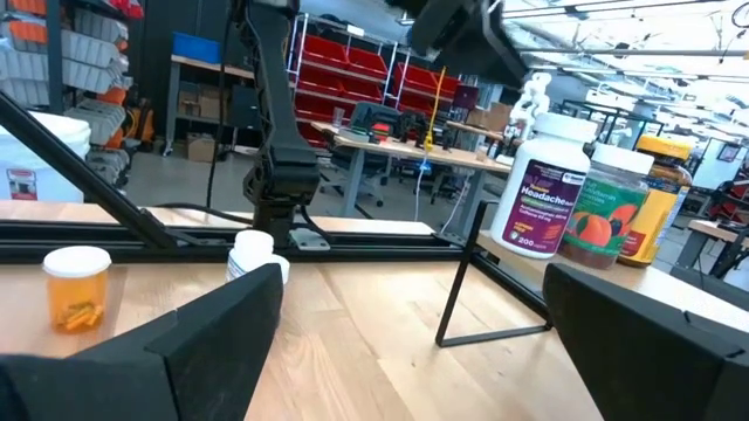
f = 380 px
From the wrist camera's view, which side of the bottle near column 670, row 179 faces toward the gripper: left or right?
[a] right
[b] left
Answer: b
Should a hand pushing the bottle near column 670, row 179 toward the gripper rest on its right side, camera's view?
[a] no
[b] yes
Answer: b
